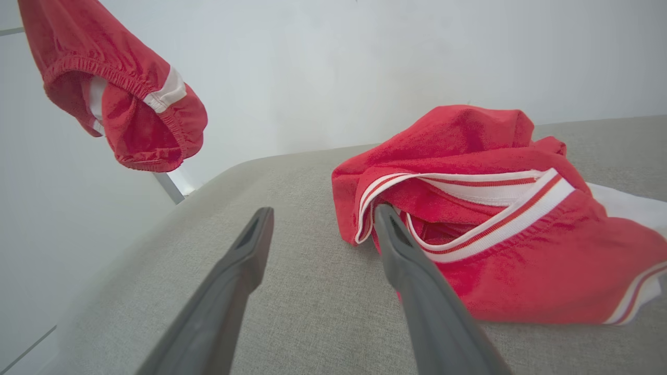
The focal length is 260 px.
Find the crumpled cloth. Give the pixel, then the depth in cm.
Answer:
(495,208), 16.7 cm

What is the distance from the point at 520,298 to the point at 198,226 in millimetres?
429

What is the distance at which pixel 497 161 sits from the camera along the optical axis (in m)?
0.17

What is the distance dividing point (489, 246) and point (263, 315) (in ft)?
0.63

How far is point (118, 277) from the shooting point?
38.9 cm

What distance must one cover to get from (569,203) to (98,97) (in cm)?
46.7

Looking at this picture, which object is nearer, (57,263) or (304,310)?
(304,310)

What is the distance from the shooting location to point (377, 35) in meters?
0.53

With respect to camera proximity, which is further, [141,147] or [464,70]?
[464,70]

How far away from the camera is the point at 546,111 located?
479 millimetres

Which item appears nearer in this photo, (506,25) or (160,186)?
(506,25)

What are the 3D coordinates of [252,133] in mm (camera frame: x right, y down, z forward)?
(-271, -248, 857)

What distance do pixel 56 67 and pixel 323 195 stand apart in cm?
33.2

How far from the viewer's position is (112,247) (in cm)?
96.7

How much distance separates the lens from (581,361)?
13.3 centimetres

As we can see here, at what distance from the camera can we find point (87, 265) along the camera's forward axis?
899mm

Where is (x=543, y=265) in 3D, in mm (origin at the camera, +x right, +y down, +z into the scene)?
(122, 34, 145)

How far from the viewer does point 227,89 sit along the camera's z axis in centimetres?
79.5
